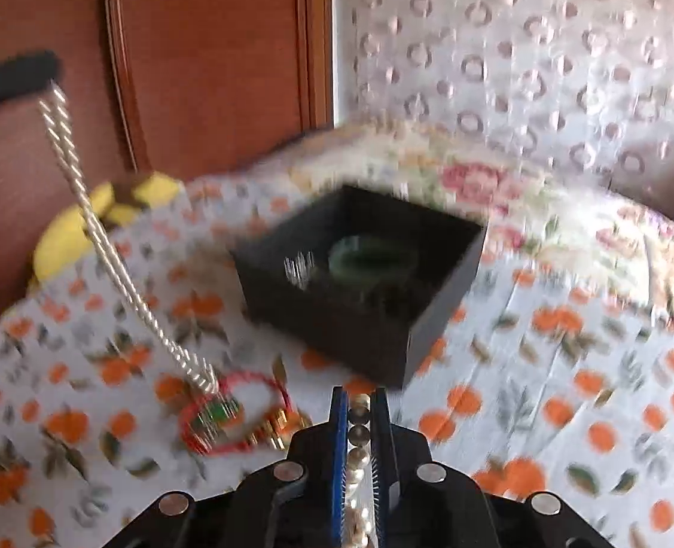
1. From the camera's point of view, how much farther is the surface at (609, 62) than the surface at (397, 372)?
A) 574 millimetres
B) 1015 millimetres
B) 1015 millimetres
2. How far do you reckon the surface at (95, 260) is from the surface at (624, 480)?
A) 499 millimetres
B) 232 millimetres
A) 499 millimetres
3. What is the depth value of the surface at (147, 177)?
A) 106 millimetres
B) 342 millimetres
C) 614 millimetres
D) 190 millimetres
C) 614 millimetres
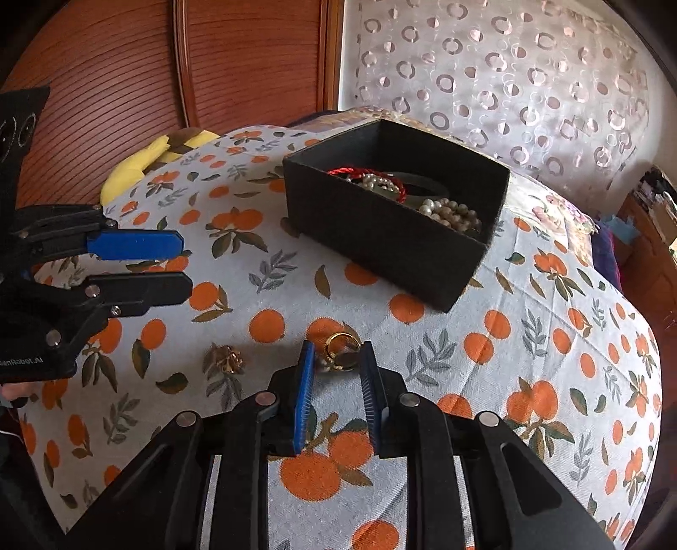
4. From the camera's point of view, how much farther is the surface at (301, 98) than the surface at (532, 391)?
A) 853 millimetres
B) 1783 millimetres
A) 853 millimetres
5. How far do you reckon the surface at (410, 327) is from the surface at (119, 232)?
A) 171 millimetres
B) 120 millimetres
A) 171 millimetres
6. What is the depth value of the surface at (406, 405)?
A) 38 millimetres
B) 20 millimetres
C) 73 millimetres
C) 73 millimetres
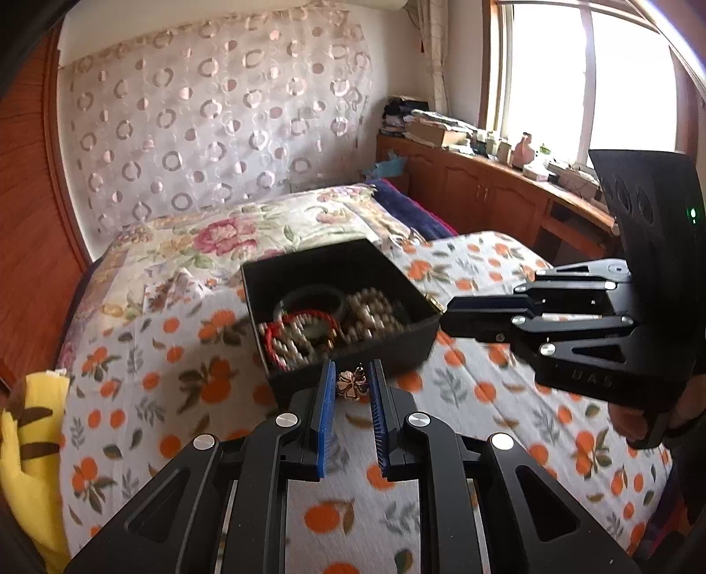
7. From the camera's point of view, how much farther is the surface at (347, 98) than the surface at (358, 387)?
A) 1512 millimetres
B) 979 millimetres
A) 1512 millimetres
8. How far do you reckon the surface at (562, 146) is from the surface at (462, 168)?
A) 1105 millimetres
B) 734 millimetres
B) 734 millimetres
9. What is the depth value of the surface at (580, 299)?
A) 60 millimetres
B) 124 millimetres
B) 124 millimetres
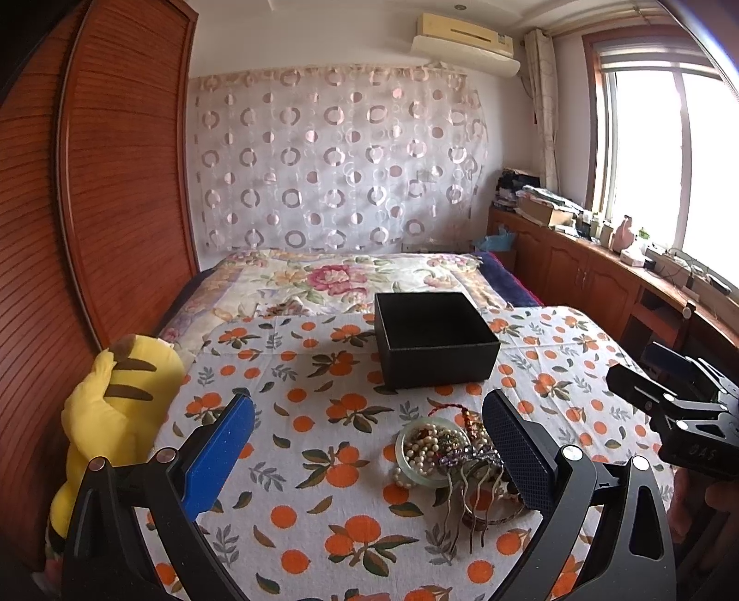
10. From the camera's point of view, how much farther is the surface at (408, 203) than the surface at (183, 334)?
A) 5055 millimetres
B) 2618 millimetres
C) 9759 millimetres
D) 1356 millimetres
D) 1356 millimetres
11. How far do you reckon the surface at (408, 203) is from the surface at (224, 152)?
A) 851 millimetres
B) 1478 millimetres
B) 1478 millimetres
12. What is the depth value of the surface at (422, 184)?
A) 1993 millimetres
B) 983 millimetres
A) 1993 millimetres
